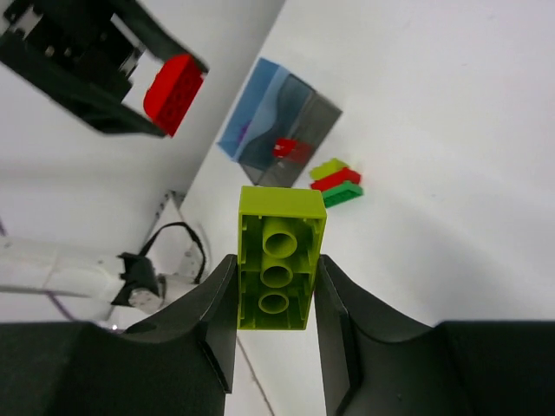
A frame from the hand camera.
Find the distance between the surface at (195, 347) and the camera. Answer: 6.7 cm
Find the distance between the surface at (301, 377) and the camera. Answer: 44.0 cm
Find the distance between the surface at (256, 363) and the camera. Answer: 50.9 cm
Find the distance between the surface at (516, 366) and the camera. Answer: 3.1 cm
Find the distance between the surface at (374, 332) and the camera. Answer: 6.6 cm
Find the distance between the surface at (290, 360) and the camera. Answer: 46.1 cm
